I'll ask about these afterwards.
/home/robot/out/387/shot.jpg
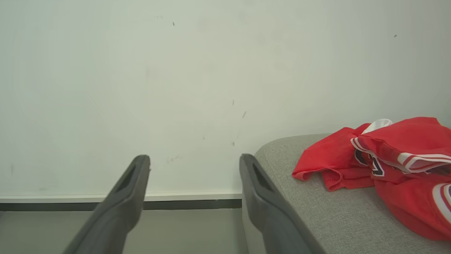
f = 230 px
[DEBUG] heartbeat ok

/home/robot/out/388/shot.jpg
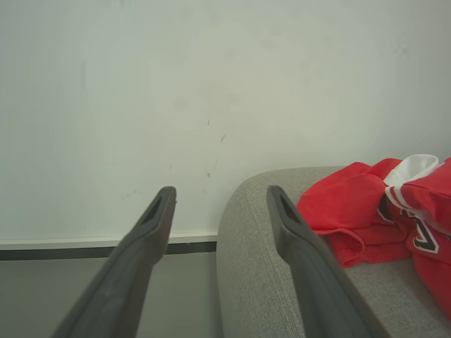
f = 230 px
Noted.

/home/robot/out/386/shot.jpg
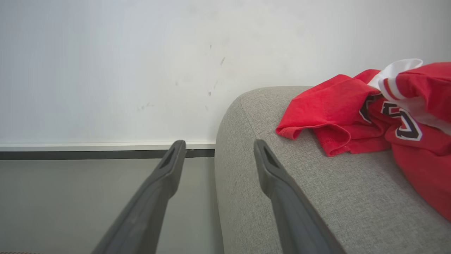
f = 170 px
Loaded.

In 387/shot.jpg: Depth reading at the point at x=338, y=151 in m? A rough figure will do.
The depth of the point at x=338, y=151 is 0.37 m.
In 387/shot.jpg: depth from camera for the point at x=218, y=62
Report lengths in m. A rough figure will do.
The z-distance from the camera to the point at x=218, y=62 is 0.61 m.
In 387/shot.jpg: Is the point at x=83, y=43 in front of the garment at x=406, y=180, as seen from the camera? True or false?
false
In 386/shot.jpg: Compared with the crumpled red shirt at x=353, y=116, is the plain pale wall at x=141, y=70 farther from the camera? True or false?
true
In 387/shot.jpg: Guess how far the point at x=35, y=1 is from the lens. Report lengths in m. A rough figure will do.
The z-distance from the camera to the point at x=35, y=1 is 0.53 m.
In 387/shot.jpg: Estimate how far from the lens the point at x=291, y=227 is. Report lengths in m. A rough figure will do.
The depth at the point at x=291, y=227 is 0.07 m.
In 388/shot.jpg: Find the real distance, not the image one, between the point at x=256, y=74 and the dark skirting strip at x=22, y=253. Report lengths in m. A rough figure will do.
In the real scene, the point at x=256, y=74 and the dark skirting strip at x=22, y=253 are separated by 0.75 m, point to point.
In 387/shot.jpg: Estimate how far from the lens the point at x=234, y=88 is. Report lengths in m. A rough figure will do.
The estimated depth of the point at x=234, y=88 from the camera is 0.64 m.
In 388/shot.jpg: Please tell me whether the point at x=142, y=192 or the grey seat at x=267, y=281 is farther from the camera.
Seen from the camera, of the point at x=142, y=192 and the grey seat at x=267, y=281 the further one is the point at x=142, y=192.
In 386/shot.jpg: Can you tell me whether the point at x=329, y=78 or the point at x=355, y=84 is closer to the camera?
Comparing how far the point at x=329, y=78 and the point at x=355, y=84 are from the camera, the nearer is the point at x=355, y=84.
